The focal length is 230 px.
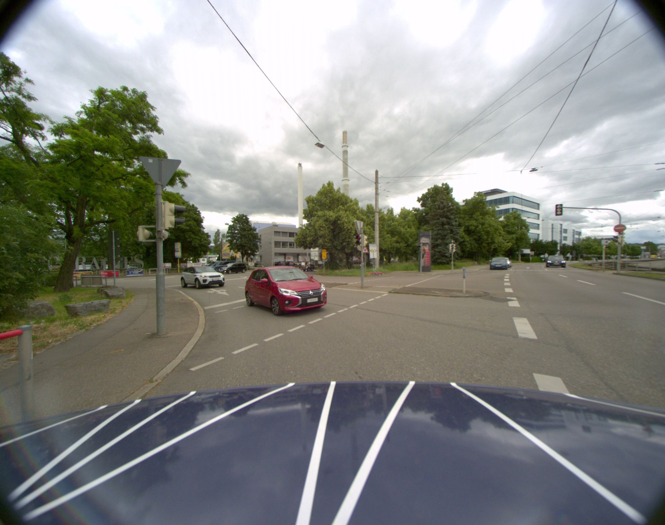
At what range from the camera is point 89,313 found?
699 centimetres

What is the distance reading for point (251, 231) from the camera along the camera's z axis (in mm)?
49235

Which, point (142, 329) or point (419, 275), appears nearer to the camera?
point (142, 329)

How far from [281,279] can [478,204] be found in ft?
158

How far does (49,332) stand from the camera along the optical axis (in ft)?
18.6

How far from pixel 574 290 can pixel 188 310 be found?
15530 mm

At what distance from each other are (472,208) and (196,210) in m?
52.1

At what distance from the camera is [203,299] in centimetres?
1257

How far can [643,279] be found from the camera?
13.1 meters

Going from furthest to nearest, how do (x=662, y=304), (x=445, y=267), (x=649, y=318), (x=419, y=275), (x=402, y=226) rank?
(x=402, y=226), (x=445, y=267), (x=419, y=275), (x=662, y=304), (x=649, y=318)

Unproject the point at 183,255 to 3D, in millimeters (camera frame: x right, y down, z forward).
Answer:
(-27531, -1745, 42829)

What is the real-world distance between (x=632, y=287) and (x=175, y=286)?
2834 centimetres

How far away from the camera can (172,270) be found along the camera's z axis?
41031mm

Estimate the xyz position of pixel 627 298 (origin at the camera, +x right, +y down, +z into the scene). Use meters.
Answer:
(9.52, 1.08, 7.57)

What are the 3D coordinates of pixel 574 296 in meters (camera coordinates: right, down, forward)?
(8.33, 1.10, 8.07)

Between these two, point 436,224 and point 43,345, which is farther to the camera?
point 436,224

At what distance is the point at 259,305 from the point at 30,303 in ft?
16.0

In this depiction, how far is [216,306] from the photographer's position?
32.9ft

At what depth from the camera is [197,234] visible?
1645 inches

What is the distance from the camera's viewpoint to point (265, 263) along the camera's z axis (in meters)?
77.1

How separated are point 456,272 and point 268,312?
22796 millimetres

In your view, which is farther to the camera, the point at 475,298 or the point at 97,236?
the point at 97,236

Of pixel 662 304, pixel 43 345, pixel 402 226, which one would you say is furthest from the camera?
pixel 402 226
